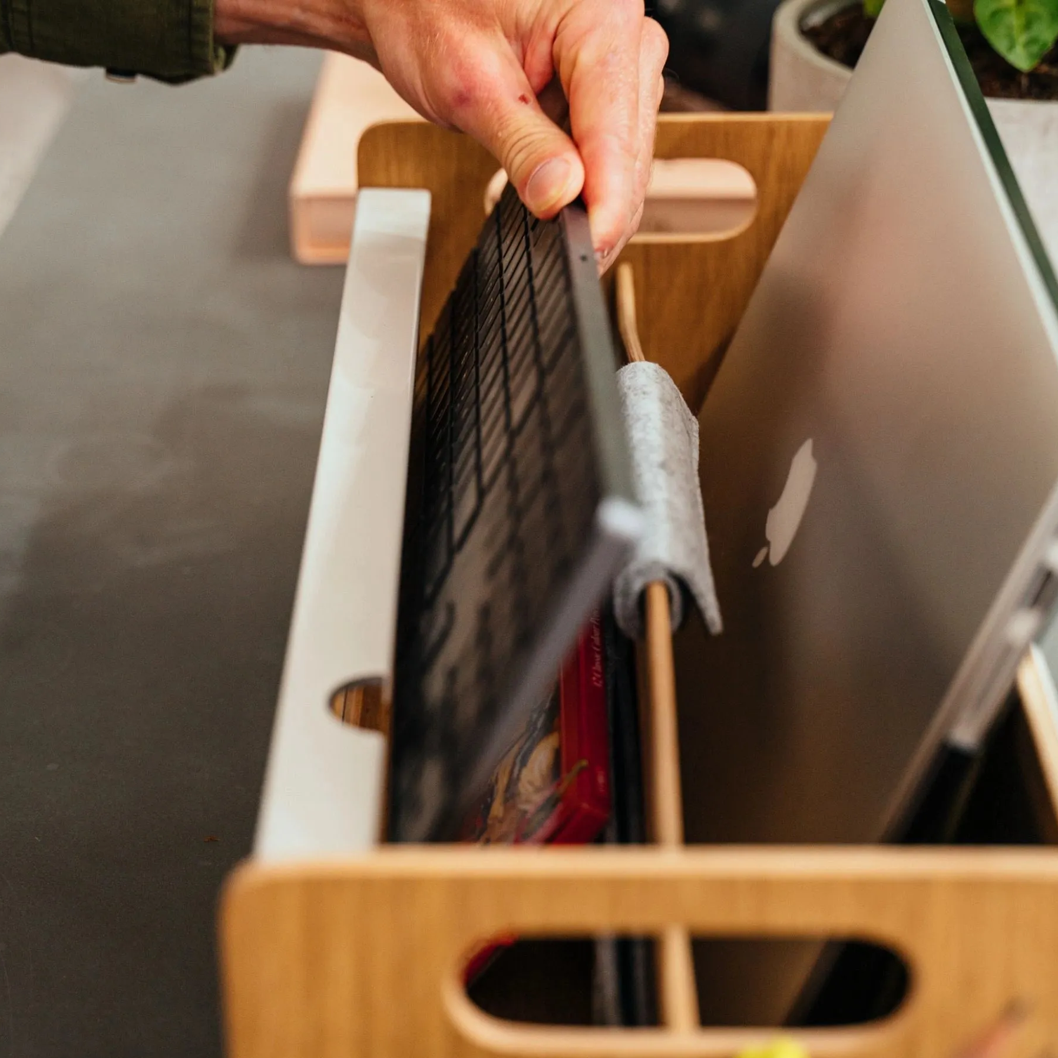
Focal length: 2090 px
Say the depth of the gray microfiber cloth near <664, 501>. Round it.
58 cm
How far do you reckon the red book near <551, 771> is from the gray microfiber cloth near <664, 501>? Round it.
8 cm
